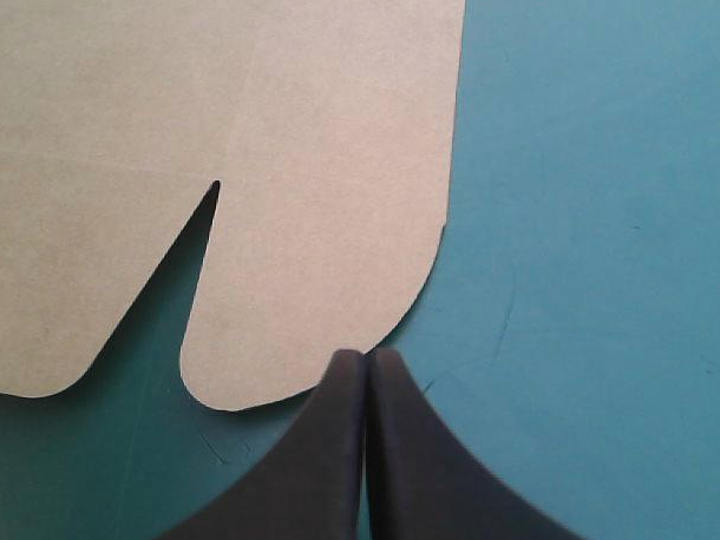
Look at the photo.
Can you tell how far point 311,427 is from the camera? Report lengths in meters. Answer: 0.088 m
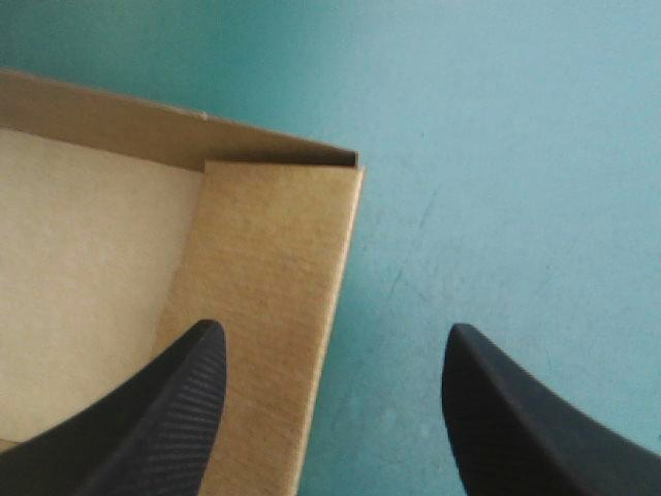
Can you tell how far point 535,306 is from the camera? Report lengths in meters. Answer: 0.305 m
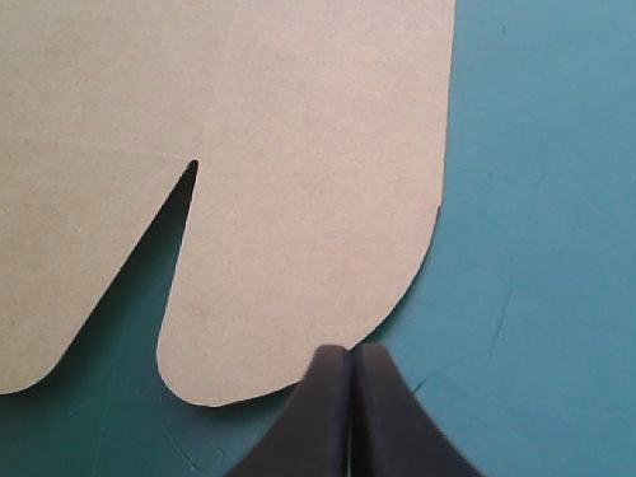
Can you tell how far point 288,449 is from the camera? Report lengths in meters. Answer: 0.083 m
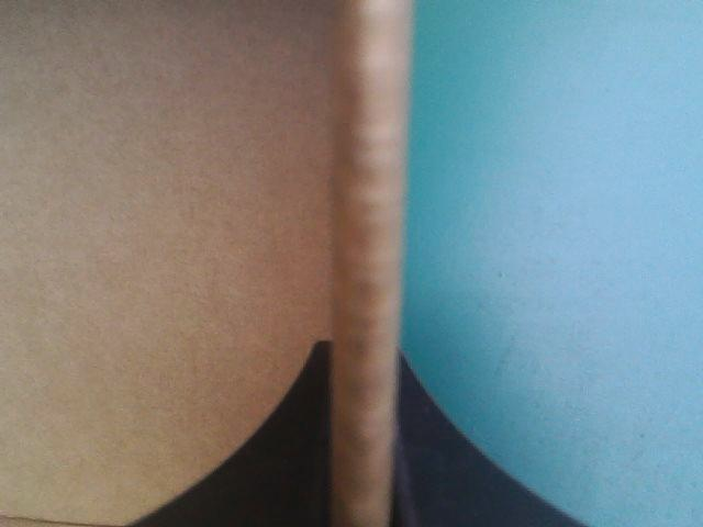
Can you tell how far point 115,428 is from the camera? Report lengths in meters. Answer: 0.170 m
